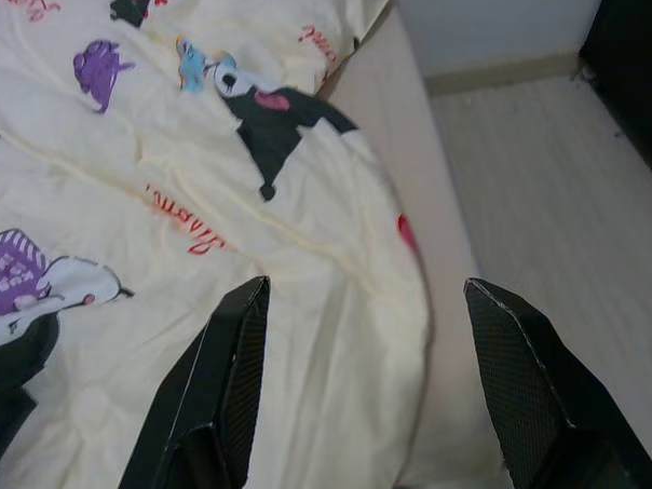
Prompt: Guess how far the surface at x=544, y=198 is from the lens. In cm, please.
Response: approximately 95.4 centimetres

Prompt: Looking at this photo, what's the depth of the surface at x=351, y=282 in cm?
Response: approximately 40.9 centimetres

Prompt: Quick one: depth of the surface at x=638, y=253 in cm?
Response: approximately 86.3 centimetres

Prompt: Please compute the straight-line distance between the surface at x=351, y=282 and the surface at x=363, y=252. In cm, please.
Response: approximately 3.3 centimetres

Prompt: is the surface at x=309, y=286 closer than 50 centimetres to the camera
Return a boolean.
Response: true

